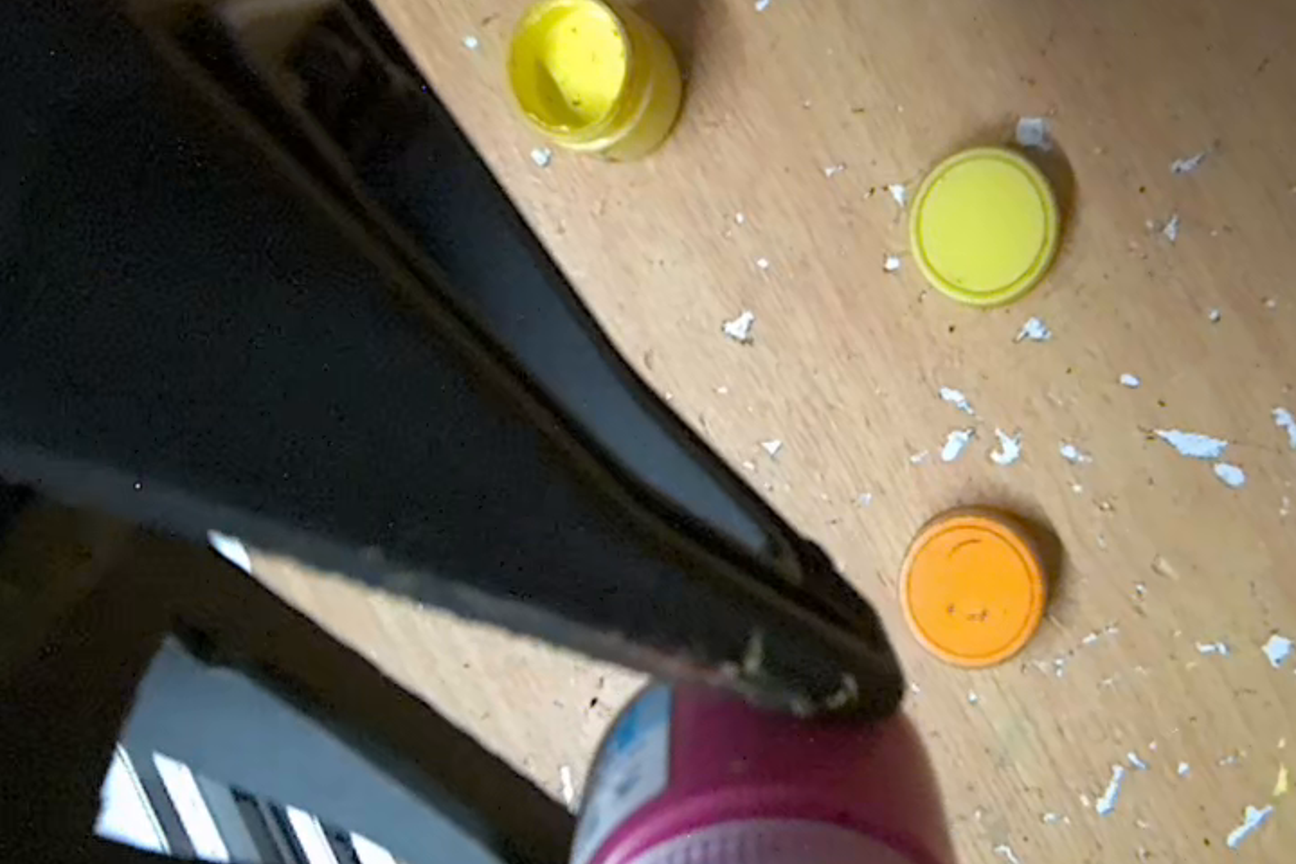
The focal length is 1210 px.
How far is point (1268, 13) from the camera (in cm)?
25.6
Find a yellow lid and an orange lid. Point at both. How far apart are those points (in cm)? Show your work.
Yellow lid: pixel (981, 207), depth ≈ 26.5 cm
Orange lid: pixel (969, 567), depth ≈ 27.1 cm
Gap across the image ≈ 7.4 cm
Depth gap = 27.1 − 26.5 = 0.6 cm
Total distance = √(gap across the image² + depth gap²) = √(7.4² + 0.6²) = 7.4 cm
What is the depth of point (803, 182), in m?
0.28
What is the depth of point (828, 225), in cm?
28.4
